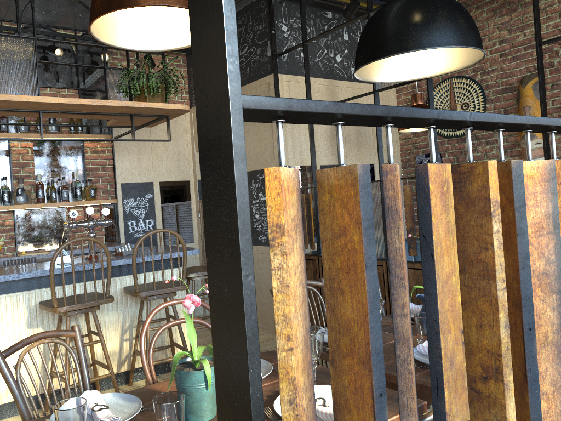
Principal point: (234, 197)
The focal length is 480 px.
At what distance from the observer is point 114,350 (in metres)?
3.67

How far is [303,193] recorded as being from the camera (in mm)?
4694

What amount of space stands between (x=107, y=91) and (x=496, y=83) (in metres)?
3.67

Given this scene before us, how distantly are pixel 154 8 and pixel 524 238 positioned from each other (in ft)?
4.27

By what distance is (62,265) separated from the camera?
309 centimetres

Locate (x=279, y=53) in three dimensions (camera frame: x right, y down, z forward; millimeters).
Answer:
(408, -1331, 4464)

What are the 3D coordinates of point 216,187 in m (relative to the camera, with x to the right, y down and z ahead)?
(-0.01, -0.01, 0.37)

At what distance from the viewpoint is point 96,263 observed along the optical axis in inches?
138

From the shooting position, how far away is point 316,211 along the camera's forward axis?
4.18 m

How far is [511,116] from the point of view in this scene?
1.88ft

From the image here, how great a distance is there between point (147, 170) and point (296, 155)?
188 cm

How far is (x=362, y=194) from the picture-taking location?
424mm

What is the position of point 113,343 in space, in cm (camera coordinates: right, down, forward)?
(-92, 110, 367)

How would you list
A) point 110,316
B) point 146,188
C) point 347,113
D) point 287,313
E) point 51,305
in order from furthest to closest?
point 146,188 > point 110,316 > point 51,305 > point 347,113 > point 287,313

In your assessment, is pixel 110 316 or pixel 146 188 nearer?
pixel 110 316

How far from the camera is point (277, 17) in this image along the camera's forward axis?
4627mm

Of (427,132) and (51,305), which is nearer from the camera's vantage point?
(51,305)

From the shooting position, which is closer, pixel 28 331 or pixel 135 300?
pixel 28 331

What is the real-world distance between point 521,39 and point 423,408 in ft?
13.7

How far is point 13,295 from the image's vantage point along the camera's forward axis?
10.8 feet

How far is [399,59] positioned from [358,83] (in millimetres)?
2989

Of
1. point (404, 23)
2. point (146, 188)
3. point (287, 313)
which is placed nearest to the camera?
point (287, 313)

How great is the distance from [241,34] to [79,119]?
1.92m
